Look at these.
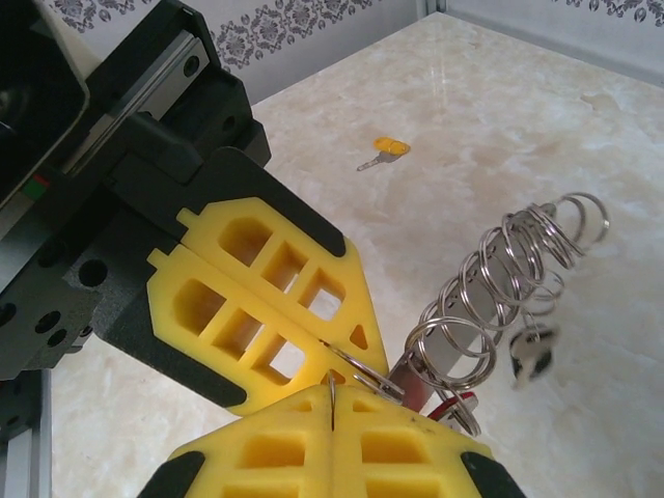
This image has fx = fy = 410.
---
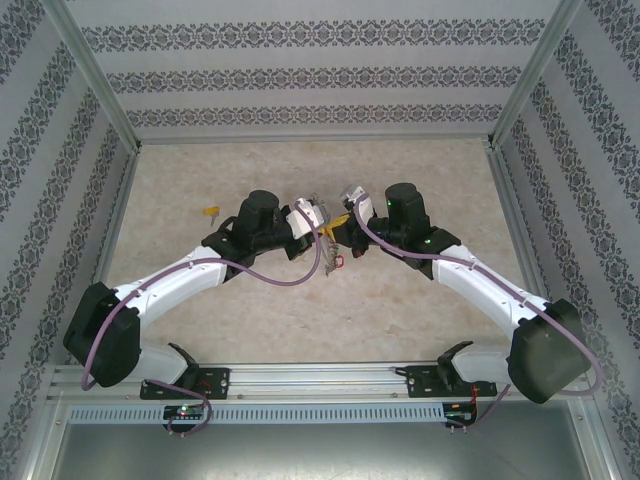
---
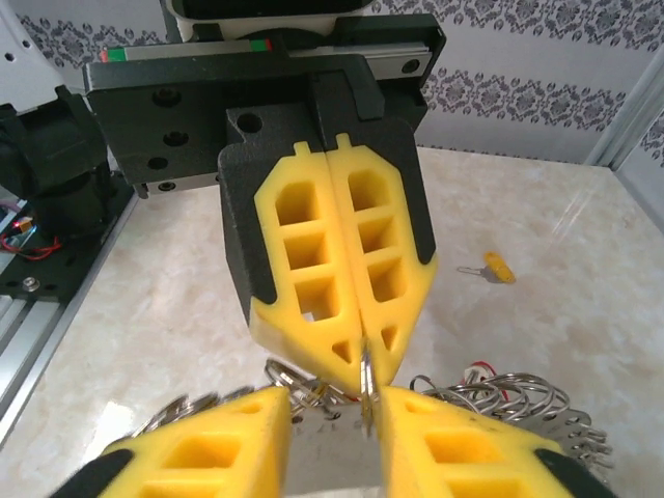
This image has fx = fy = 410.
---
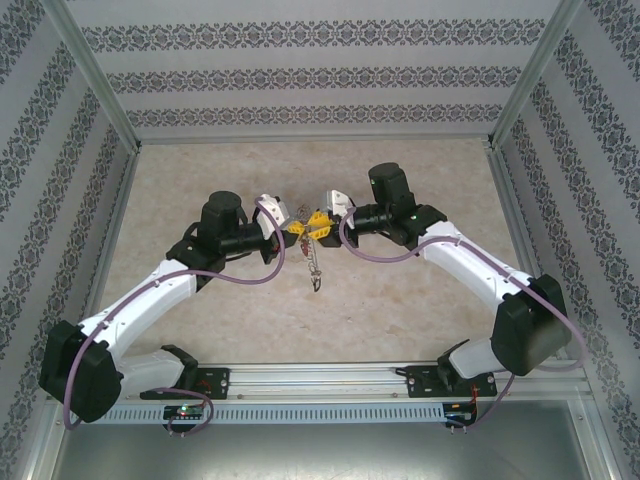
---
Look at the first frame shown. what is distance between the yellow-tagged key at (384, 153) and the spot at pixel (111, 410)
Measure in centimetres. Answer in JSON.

{"value_cm": 38.8}

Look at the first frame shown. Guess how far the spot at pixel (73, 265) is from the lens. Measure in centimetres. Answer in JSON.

{"value_cm": 9.5}

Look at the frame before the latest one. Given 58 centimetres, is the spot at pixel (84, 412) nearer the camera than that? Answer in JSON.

{"value": true}

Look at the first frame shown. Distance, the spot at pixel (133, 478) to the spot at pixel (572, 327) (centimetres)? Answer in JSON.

{"value_cm": 35.5}

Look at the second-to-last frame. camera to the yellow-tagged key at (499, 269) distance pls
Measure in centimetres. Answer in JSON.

{"value_cm": 47.4}

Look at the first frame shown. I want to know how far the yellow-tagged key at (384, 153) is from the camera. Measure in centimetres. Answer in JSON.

{"value_cm": 48.8}

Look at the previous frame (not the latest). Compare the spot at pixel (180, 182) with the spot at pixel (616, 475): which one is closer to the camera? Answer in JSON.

{"value": "spot at pixel (180, 182)"}

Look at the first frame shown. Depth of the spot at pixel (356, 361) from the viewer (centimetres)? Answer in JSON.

{"value_cm": 10.3}

